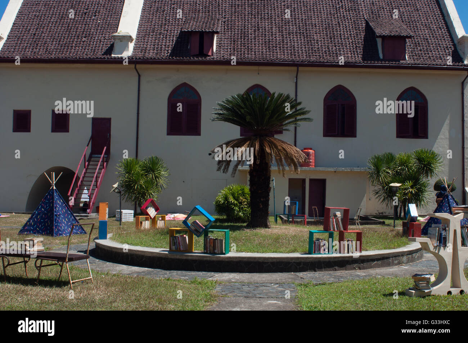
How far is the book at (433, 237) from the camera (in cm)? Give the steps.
Endpoints: (435, 227), (433, 246)
Real size ≈ 32.5 cm
Apparent size = sqrt((435 - 433)^2 + (246 - 227)^2) = 19 px
Focal length ≈ 440 px
Distance = focal length * real size / apparent size = 440 * 32.5 / 19 = 752.6 cm
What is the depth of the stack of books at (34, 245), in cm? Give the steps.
Endpoints: (23, 240), (43, 240)
Real size ≈ 35.7 cm
Apparent size = 43 - 23 = 20 px
Distance = focal length * real size / apparent size = 440 * 35.7 / 20 = 785.4 cm
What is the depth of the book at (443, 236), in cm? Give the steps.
Endpoints: (444, 224), (442, 246)
Real size ≈ 37.8 cm
Apparent size = sqrt((444 - 442)^2 + (246 - 224)^2) = 22 px
Distance = focal length * real size / apparent size = 440 * 37.8 / 22 = 756.0 cm
